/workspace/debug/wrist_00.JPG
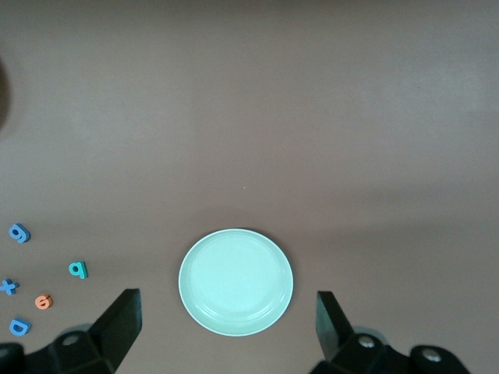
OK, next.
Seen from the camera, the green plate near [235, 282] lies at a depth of 0.543 m.
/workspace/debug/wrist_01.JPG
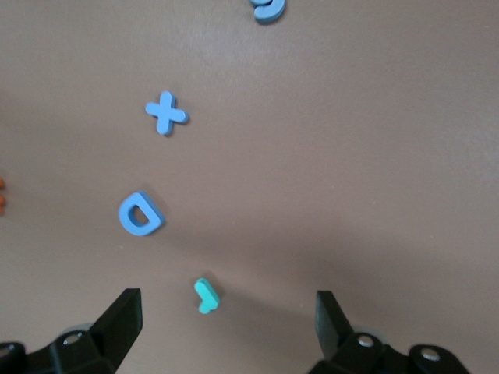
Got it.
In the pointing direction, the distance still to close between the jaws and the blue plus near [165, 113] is 0.067 m.
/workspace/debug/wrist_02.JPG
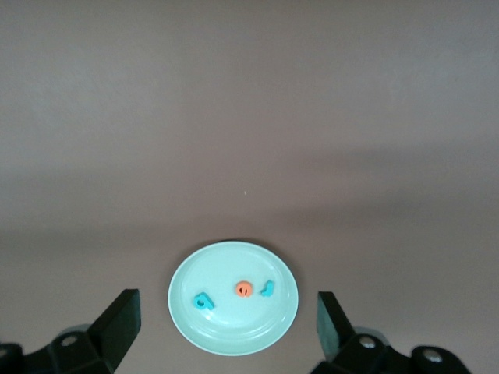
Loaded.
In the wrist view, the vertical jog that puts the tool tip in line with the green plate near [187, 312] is 0.176 m down.
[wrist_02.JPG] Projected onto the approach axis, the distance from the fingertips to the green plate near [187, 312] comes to 0.303 m.
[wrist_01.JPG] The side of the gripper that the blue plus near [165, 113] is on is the left.
